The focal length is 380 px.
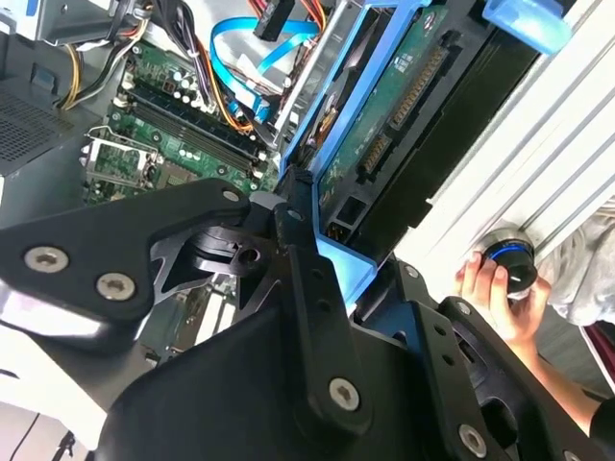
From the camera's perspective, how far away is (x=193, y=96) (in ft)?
1.210

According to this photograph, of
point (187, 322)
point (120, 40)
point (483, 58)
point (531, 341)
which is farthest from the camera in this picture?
point (531, 341)

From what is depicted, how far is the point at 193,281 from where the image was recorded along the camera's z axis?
0.103 metres

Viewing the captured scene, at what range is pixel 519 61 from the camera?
0.093 metres

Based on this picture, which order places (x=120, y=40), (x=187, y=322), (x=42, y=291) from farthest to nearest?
1. (x=187, y=322)
2. (x=120, y=40)
3. (x=42, y=291)

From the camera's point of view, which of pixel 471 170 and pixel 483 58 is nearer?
pixel 483 58

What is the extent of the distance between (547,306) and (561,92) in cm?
157.3

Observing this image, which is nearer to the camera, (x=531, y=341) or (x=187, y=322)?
(x=187, y=322)

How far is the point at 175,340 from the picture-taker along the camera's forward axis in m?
0.437

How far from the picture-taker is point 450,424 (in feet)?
0.219

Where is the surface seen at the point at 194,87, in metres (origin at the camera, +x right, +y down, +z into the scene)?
(-0.107, -0.136, 0.366)

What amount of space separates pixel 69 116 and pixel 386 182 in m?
0.376

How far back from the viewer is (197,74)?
315mm

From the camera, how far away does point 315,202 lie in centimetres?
13.5

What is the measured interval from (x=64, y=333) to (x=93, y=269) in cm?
1.1

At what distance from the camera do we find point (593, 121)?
39.7cm

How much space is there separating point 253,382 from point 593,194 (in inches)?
20.25

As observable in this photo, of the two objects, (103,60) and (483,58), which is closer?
(483,58)

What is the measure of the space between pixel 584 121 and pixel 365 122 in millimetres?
396

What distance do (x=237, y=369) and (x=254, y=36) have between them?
0.366 meters

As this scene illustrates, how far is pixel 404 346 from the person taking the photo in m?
0.092

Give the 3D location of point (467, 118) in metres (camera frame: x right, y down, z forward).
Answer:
(0.043, -0.030, 0.101)

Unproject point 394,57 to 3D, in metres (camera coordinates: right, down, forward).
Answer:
(0.028, -0.055, 0.120)
